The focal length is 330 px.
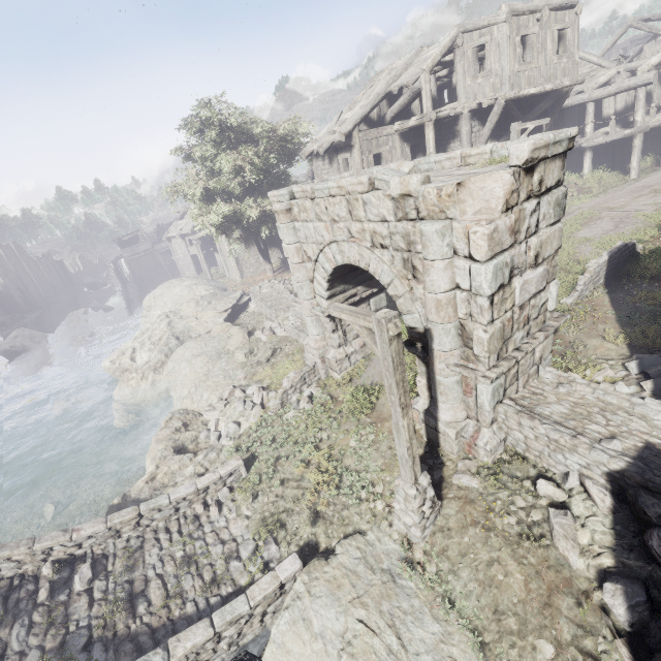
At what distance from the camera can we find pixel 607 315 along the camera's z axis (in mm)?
9578

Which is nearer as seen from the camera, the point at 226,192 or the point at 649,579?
the point at 649,579

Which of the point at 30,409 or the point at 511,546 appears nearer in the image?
the point at 511,546

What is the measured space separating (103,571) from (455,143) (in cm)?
2138

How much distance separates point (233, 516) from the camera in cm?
911

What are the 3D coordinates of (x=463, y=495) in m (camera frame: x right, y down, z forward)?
(2.76, 3.42, 6.87)

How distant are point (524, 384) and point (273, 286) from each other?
754 inches

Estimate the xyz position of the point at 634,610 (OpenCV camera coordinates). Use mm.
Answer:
(4070, 3752, 4422)

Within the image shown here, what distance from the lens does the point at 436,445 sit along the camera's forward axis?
25.9ft

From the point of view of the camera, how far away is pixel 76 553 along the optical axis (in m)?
8.11

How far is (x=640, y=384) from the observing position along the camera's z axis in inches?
274

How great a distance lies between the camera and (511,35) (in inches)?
528

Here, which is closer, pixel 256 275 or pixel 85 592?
pixel 85 592

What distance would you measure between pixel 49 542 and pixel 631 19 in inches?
1711

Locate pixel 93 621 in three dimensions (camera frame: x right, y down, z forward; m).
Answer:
(-4.90, 6.01, 6.83)

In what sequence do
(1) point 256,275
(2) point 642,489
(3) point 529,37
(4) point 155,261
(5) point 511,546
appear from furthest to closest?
1. (4) point 155,261
2. (1) point 256,275
3. (3) point 529,37
4. (5) point 511,546
5. (2) point 642,489

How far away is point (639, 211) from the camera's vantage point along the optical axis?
1375cm

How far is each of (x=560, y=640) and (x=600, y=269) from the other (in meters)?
9.81

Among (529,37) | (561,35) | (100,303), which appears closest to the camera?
(529,37)

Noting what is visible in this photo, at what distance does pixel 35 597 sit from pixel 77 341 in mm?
40389

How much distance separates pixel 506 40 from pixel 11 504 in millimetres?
28358

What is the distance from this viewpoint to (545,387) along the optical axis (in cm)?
742

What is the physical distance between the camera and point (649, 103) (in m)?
20.1
